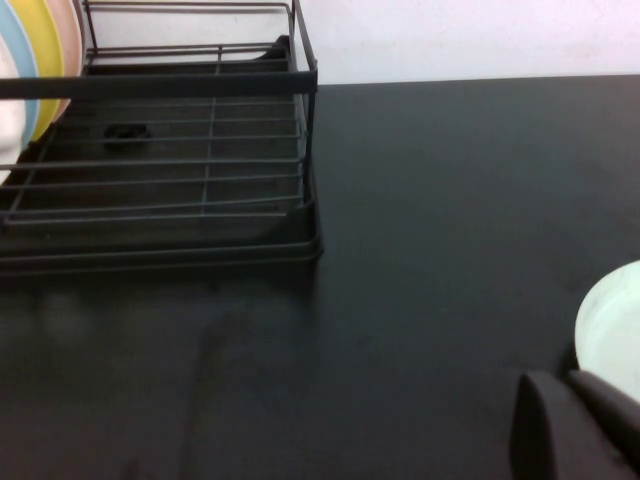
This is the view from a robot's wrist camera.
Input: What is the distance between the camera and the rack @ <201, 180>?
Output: The depth is 48.4cm.
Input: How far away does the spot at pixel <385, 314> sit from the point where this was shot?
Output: It's about 40.1cm away.
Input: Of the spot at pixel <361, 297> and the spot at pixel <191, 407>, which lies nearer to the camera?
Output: It looks like the spot at pixel <191, 407> is nearer.
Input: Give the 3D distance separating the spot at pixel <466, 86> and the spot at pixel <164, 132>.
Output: 32.8cm
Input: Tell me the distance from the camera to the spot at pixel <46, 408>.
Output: Somewhere near 33.6cm.
